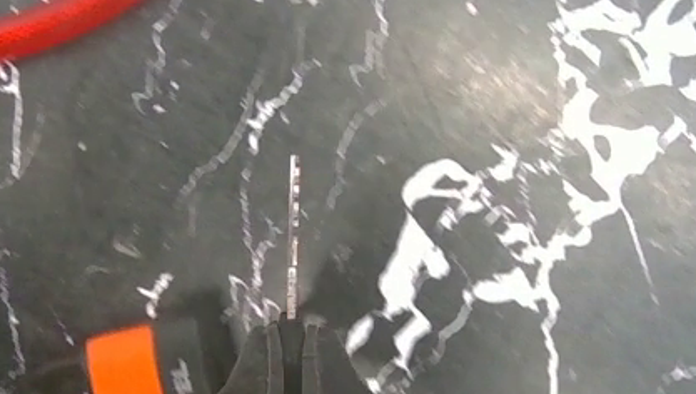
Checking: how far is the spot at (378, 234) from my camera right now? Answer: It's 22.6 centimeters away.
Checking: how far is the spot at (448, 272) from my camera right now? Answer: It's 22.4 centimeters away.
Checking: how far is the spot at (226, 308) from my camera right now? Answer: It's 23.3 centimeters away.
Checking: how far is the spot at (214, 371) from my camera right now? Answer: It's 22.2 centimeters away.
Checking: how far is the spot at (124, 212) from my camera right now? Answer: It's 23.5 centimeters away.
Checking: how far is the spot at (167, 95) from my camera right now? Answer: It's 23.2 centimeters away.
